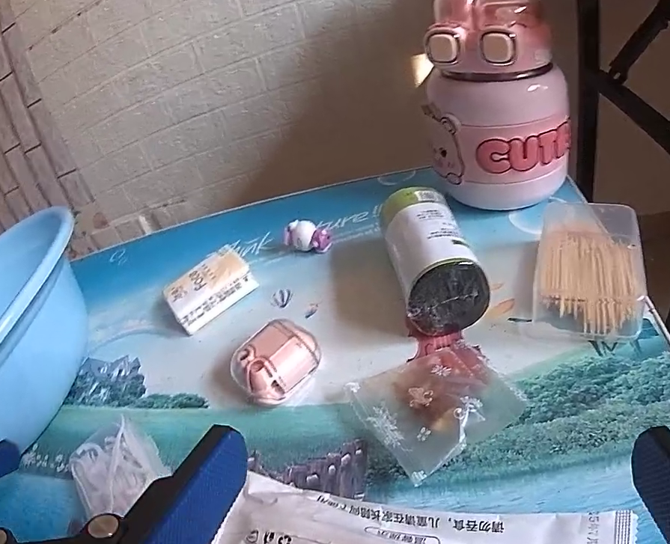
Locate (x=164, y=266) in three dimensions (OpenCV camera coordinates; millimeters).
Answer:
(-158, -6, 399)

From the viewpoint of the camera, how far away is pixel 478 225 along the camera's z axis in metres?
0.313

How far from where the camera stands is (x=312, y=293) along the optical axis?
0.305 metres

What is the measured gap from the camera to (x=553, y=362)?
208 mm

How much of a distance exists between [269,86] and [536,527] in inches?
31.94

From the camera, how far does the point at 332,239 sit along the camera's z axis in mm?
349

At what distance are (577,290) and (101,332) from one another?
1.182 feet

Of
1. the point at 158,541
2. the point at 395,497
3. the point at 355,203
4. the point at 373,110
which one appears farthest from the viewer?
the point at 373,110

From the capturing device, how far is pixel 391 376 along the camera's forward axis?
22.4cm

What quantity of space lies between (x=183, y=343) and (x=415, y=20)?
66.0cm

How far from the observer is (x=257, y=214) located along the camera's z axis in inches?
16.47

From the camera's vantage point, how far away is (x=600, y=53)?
1.945ft

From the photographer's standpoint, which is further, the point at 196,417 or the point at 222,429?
the point at 196,417

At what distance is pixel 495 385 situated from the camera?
19.3 centimetres

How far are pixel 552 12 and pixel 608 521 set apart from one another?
80.8cm

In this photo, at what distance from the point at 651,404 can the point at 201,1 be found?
0.851m

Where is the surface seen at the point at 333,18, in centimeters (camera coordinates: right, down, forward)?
(-2.3, -43.4, 70.5)

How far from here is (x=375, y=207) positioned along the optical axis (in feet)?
1.204

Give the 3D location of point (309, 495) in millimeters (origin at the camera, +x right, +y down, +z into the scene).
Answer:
(-15, 98, 186)

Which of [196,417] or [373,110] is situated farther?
[373,110]

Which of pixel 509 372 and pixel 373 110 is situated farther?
pixel 373 110

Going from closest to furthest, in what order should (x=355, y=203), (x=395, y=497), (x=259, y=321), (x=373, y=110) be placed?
1. (x=395, y=497)
2. (x=259, y=321)
3. (x=355, y=203)
4. (x=373, y=110)

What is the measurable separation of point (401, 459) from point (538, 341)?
3.89 inches
